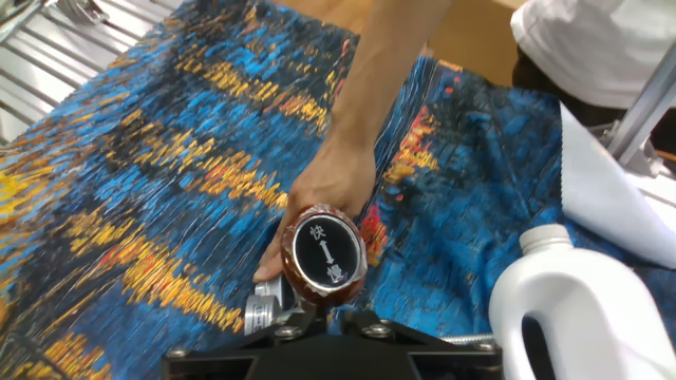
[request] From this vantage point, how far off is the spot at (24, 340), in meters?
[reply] 0.456
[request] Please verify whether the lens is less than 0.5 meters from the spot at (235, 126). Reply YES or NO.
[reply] NO
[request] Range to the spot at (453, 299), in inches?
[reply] 18.7
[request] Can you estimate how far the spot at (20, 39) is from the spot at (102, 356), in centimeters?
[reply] 53.1
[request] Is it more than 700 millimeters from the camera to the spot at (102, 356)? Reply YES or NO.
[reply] NO
